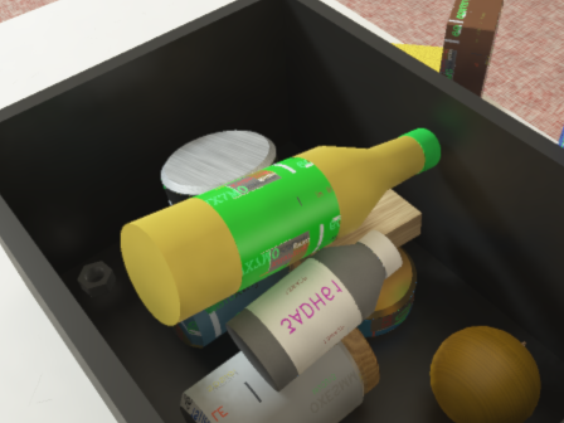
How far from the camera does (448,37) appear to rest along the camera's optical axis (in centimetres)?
49.5

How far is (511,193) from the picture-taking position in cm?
44.0

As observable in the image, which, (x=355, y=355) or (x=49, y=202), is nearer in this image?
(x=355, y=355)

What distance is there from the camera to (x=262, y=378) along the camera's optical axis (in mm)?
407

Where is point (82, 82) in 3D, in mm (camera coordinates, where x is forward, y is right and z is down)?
(473, -144, -93)

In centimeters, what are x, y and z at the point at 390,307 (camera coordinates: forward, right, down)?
(48.8, 8.2, 7.3)

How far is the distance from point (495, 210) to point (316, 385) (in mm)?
180

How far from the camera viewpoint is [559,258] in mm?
434

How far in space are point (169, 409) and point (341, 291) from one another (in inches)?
7.26

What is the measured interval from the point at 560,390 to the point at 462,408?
0.338 ft

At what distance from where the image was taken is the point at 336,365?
41.7cm

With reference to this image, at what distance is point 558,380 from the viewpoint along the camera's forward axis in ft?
1.56

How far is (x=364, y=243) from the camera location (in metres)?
0.41

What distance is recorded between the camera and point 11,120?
1.488 ft

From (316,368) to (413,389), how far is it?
0.10m
